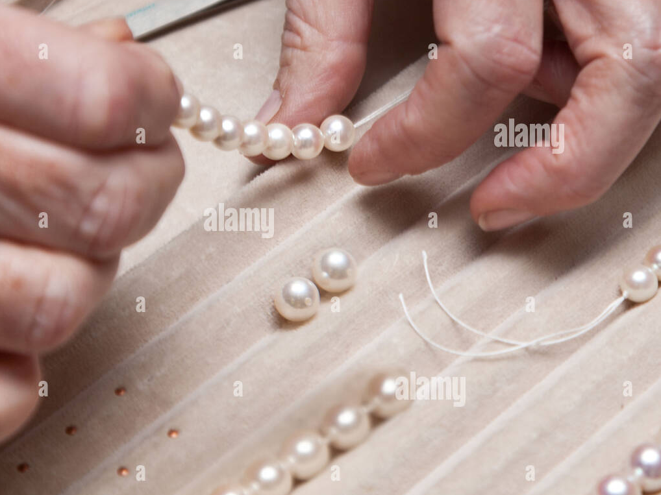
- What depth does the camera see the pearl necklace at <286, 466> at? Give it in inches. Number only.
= 9.3
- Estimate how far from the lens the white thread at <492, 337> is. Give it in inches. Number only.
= 9.5
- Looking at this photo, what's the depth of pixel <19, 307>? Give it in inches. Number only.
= 8.0
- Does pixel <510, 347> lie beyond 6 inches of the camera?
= yes
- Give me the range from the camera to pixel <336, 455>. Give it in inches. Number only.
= 9.5
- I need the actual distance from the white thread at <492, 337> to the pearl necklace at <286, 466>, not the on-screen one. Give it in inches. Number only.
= 1.9
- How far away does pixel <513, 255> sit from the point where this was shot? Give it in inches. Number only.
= 9.9
